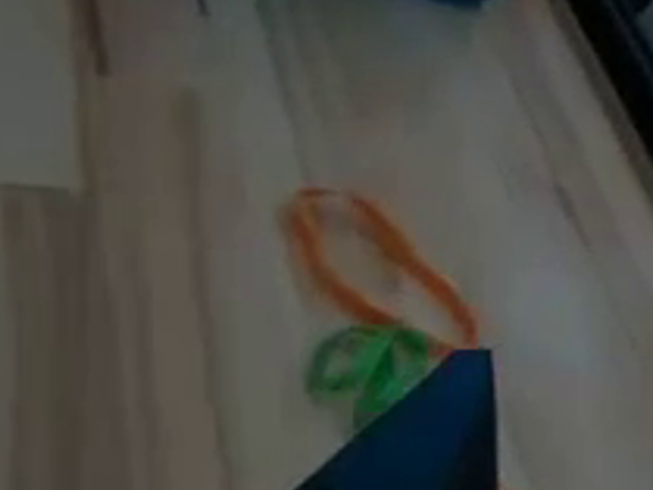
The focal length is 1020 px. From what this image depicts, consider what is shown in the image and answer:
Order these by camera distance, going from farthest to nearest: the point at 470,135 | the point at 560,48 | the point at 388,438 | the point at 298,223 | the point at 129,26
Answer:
1. the point at 560,48
2. the point at 470,135
3. the point at 129,26
4. the point at 298,223
5. the point at 388,438

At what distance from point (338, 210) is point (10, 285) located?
10.9 centimetres

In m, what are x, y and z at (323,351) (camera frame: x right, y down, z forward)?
(0.001, 0.031, 0.301)

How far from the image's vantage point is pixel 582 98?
1.494ft

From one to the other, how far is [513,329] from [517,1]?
21.3cm

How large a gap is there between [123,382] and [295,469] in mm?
49

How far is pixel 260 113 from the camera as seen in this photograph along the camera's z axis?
35.7 cm

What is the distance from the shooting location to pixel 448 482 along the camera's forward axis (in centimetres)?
7.4

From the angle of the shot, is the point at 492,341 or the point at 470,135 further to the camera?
the point at 470,135

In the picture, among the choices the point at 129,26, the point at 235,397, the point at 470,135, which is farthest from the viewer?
the point at 470,135

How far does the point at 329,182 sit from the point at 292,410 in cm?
9.3

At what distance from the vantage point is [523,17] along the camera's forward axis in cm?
48.3

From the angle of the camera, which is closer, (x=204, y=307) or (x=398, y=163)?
(x=204, y=307)

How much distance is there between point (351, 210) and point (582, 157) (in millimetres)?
132

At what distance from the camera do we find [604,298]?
36.9 centimetres

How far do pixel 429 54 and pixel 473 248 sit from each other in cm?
10.6

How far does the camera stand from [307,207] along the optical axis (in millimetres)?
336

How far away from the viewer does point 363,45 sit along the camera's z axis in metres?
0.41

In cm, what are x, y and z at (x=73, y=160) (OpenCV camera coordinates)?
(-7.1, -2.5, 31.1)

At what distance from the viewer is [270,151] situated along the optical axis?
34.8 centimetres

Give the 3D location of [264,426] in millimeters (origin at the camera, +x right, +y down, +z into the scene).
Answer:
(-15, 48, 278)

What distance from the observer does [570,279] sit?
0.37 metres

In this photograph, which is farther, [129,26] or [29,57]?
[129,26]
